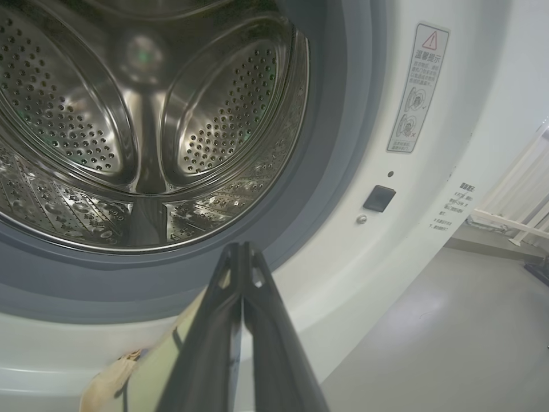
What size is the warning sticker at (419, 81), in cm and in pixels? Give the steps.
True size: about 8.0 cm
Edge pixels: (403, 151), (433, 27)
Apparent size = sqrt((433 - 403)^2 + (151 - 27)^2) = 128 px
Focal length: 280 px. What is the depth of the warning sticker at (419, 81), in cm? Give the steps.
Distance from the camera = focal length * true size / apparent size = 280 * 8.0 / 128 = 17.5 cm
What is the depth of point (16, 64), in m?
0.40
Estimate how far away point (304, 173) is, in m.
0.22
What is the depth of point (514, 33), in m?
0.15
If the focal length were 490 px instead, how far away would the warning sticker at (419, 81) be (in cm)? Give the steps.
Distance from the camera = focal length * true size / apparent size = 490 * 8.0 / 128 = 30.6 cm
